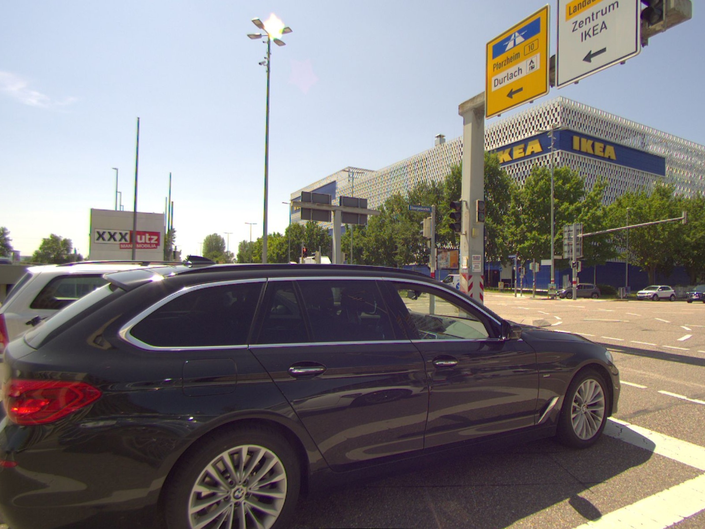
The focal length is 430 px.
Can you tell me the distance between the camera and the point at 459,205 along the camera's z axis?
11.3m

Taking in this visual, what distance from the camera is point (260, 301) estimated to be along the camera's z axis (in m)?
2.42

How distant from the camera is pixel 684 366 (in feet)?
21.5

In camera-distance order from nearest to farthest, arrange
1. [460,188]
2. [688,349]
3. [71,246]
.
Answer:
[688,349], [460,188], [71,246]

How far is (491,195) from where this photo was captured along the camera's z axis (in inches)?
2401

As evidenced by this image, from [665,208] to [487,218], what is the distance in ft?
65.2

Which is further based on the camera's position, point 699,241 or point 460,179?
point 699,241

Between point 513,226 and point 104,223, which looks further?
point 513,226

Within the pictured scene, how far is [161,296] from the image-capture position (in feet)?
7.42

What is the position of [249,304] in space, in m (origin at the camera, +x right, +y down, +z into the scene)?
(-0.57, 0.22, 2.44)

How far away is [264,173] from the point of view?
76.9ft

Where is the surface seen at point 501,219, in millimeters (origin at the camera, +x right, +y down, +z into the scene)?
(21646, -6293, 62346)

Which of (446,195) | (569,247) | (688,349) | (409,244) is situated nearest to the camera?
(688,349)

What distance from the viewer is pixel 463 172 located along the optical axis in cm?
1148

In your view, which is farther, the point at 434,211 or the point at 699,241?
the point at 434,211

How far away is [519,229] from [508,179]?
1654 centimetres

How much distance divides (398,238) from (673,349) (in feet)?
215

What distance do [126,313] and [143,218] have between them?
3548 cm

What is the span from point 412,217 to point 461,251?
65.3 m

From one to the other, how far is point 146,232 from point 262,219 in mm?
15612

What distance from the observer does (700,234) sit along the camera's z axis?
165 ft

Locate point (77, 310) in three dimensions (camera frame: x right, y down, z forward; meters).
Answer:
(-1.35, 0.22, 2.18)

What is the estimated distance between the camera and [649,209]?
5396 centimetres
